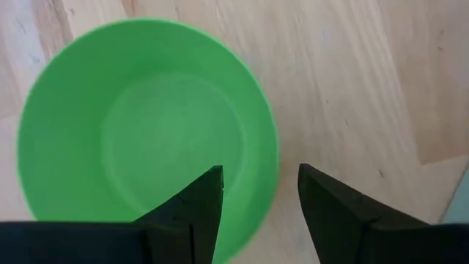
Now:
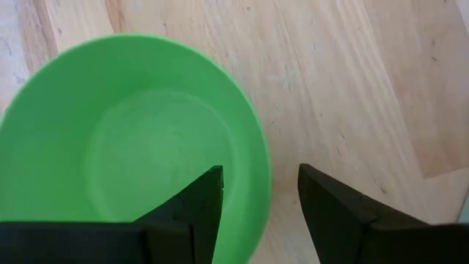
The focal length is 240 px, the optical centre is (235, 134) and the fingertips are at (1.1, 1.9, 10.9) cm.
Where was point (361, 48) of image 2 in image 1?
[370, 37]
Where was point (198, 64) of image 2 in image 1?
[211, 49]
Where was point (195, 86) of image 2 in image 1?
[206, 70]
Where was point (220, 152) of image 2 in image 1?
[230, 138]
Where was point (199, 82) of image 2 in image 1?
[211, 66]
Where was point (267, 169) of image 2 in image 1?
[275, 157]
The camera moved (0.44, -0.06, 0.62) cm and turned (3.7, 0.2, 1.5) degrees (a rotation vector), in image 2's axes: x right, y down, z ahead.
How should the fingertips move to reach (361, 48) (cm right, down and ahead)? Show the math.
In image 1: (370, 37)
Lens distortion: small
With the camera's turn undone = (370, 37) rotated by (-3.7, -0.2, -1.5) degrees = (363, 51)
Disparity in y = 51 − 48 = 3 px, too small to triangulate
Estimated depth ≈ 13.2 cm
Right of the camera = (x − centre x) × depth / focal length = (361 − 235) × 13.2 / 240 = 6.9 cm
Down from the camera = (y − centre y) × depth / focal length = (48 − 134) × 13.2 / 240 = -4.7 cm
Offset = (right, down, depth) − fingertips = (6.9, -4.7, 13.2) − (1.1, 1.9, 10.9) = (5.8, -6.6, 2.3) cm
Between the fingers? no
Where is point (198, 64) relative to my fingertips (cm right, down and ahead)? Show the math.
In image 1: (211, 49)
Lens distortion: small
With the camera's turn undone = (211, 49) rotated by (-3.7, -0.2, -1.5) degrees = (209, 67)
Disparity in x = 209 − 198 = 11 px
Pixels from centre = 209 − 235 = -26 px
Depth = (focal length × move right − pixels from centre × move ahead) / disparity = (240 × 0.44 − (-26) × 0.62) / 11 = (105.6 − (-16.12)) / 11 = 121.72 / 11 = 11.1 cm
Right of the camera = (x − centre x) × depth / focal length = (198 − 235) × 11.1 / 240 = -1.7 cm
Down from the camera = (y − centre y) × depth / focal length = (64 − 134) × 11.1 / 240 = -3.2 cm
Offset = (right, down, depth) − fingertips = (-1.7, -3.2, 11.1) − (1.1, 1.9, 10.9) = (-2.8, -5.1, 0.2) cm
Between the fingers? no
